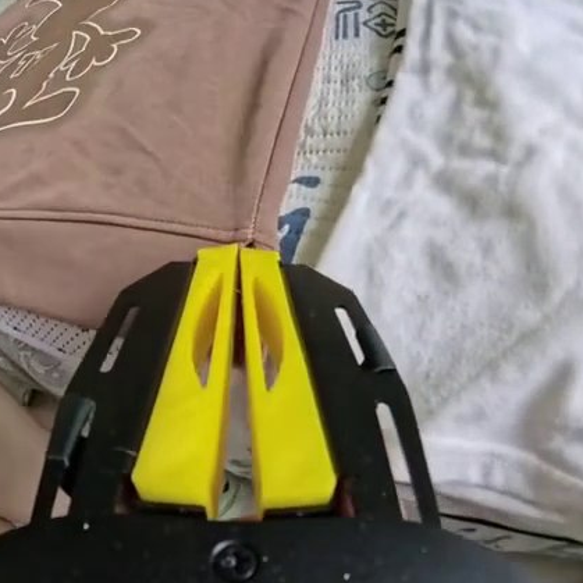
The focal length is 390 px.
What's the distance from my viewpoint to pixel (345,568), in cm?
roughly 4.7 cm

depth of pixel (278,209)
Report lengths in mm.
roughly 226 mm

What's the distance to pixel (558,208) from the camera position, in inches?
roughly 6.5 in

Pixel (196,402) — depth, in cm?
roughly 7.3 cm

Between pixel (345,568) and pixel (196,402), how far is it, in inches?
roughly 1.6 in

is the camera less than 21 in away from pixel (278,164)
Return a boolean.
true

